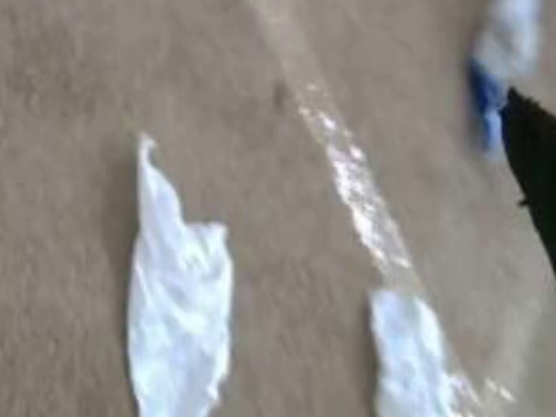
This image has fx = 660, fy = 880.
What is the distance between the camera and pixel x=194, y=245? Reply in plain English.
Its depth is about 42 cm.

How much is the distance from the tissue at x=180, y=332 to pixel x=142, y=291? Reply in plain English.
It comes to 3 cm.

Pixel x=15, y=80 or pixel x=499, y=251: which one is farther away from the camera? Reply in plain English.
I'd go with pixel x=499, y=251.

